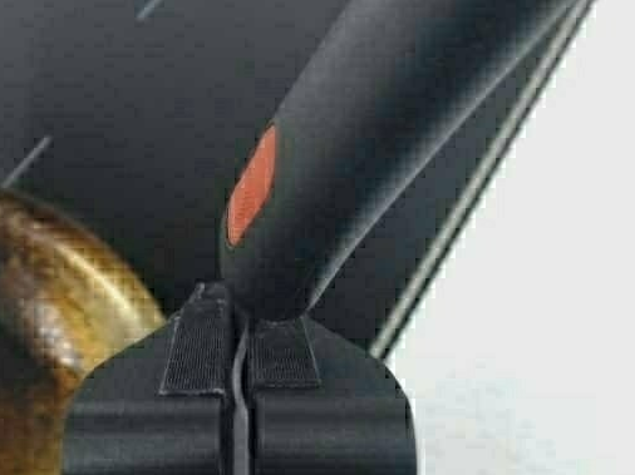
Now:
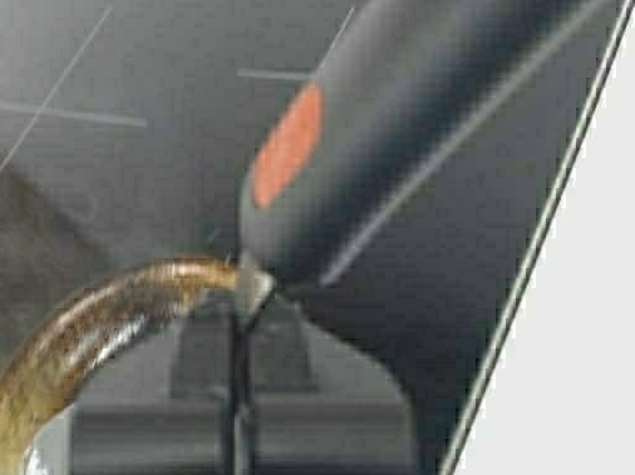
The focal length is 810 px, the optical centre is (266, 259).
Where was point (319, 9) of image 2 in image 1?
out of view
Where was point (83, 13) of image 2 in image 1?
out of view
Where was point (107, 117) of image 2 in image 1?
out of view
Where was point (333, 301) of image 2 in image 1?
[180, 234]
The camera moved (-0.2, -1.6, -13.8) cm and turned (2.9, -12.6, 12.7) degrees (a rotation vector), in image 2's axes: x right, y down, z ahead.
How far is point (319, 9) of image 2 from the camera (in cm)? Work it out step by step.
Match in image 1: out of view, so can't triangulate
Estimated depth ≈ 55.0 cm
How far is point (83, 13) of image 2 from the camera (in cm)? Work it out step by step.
Match in image 1: out of view, so can't triangulate
Estimated depth ≈ 66.2 cm
